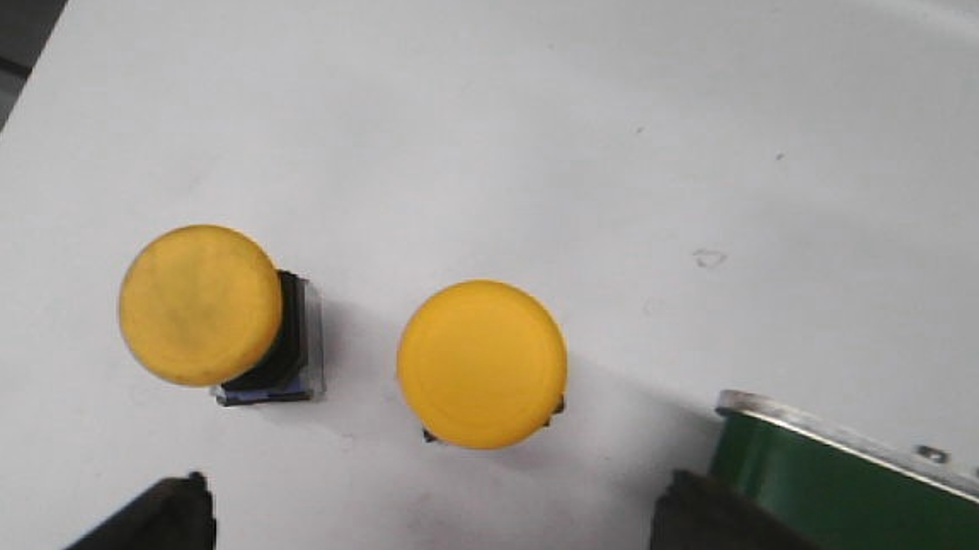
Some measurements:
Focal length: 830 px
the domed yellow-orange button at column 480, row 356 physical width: 38 millimetres
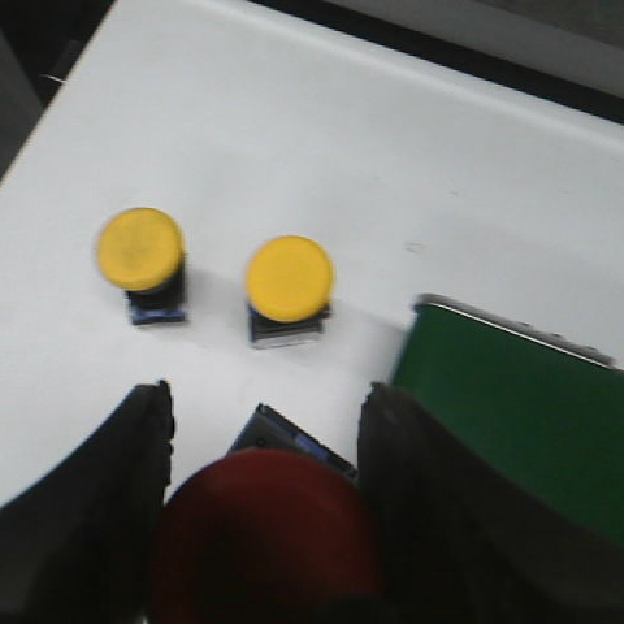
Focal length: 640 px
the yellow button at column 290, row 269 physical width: 36 millimetres
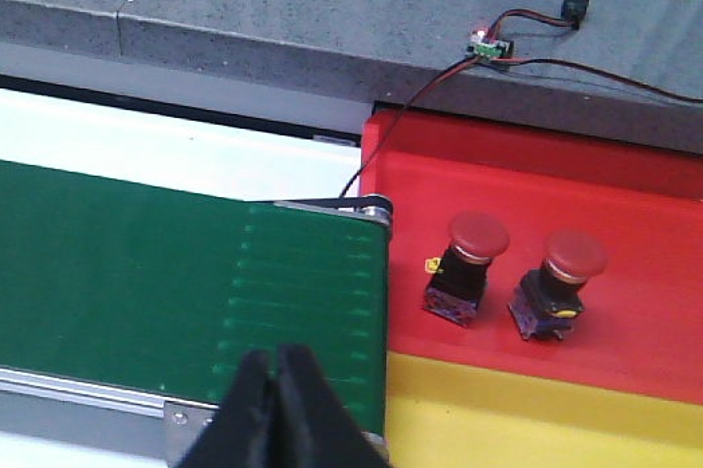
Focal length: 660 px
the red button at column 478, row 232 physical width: 36 millimetres
